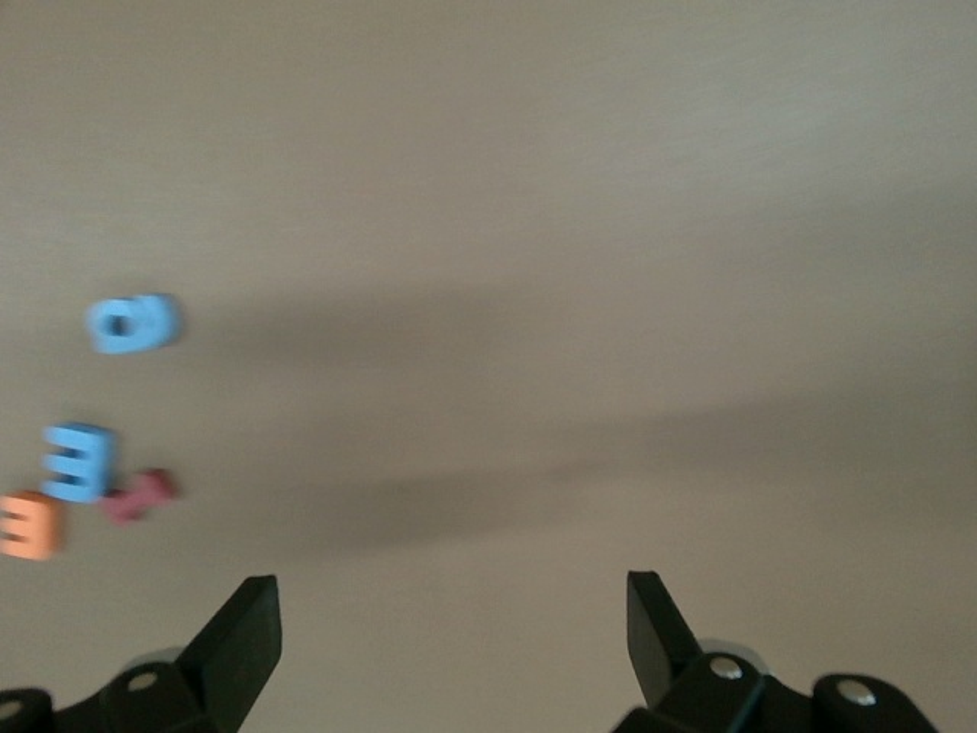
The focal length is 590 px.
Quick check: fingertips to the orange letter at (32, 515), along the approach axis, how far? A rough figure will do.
Approximately 12 cm.

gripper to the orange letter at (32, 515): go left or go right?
I'd say left.

